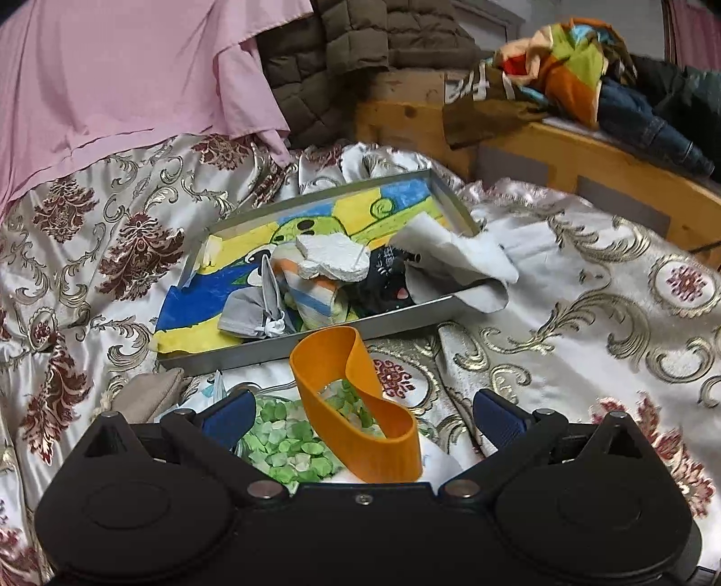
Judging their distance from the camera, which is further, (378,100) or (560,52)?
(378,100)

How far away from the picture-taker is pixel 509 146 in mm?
433

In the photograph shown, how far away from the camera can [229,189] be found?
556 mm

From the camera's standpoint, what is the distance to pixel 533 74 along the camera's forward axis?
351 mm

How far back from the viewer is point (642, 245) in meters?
0.239

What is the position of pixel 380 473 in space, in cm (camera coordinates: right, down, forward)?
(0.7, 7.3, 14.0)

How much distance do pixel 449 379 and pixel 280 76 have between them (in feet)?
2.501

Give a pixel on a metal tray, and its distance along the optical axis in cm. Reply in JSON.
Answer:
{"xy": [274, 349], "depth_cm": 28.7}

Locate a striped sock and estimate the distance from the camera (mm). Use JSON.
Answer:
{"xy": [316, 298], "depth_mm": 292}

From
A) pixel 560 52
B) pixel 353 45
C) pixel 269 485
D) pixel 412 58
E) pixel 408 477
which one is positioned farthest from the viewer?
pixel 412 58

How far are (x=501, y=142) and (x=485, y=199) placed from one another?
0.127 metres

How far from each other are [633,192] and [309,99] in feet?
2.125

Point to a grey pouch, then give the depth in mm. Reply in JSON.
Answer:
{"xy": [253, 316], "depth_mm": 308}

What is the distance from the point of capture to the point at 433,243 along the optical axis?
10.22 inches

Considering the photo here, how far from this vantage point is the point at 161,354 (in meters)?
0.285

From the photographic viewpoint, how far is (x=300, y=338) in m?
0.281

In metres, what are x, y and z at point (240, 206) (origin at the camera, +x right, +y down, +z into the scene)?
(-0.224, -0.188, 0.557)

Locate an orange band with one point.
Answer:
[356, 406]

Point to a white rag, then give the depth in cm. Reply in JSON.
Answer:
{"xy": [455, 262], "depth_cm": 26.3}

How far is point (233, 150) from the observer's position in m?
0.599

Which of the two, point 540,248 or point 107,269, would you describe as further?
point 107,269

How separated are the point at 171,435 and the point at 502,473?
0.283 ft

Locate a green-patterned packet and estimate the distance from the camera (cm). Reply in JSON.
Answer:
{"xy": [289, 442], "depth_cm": 20.8}
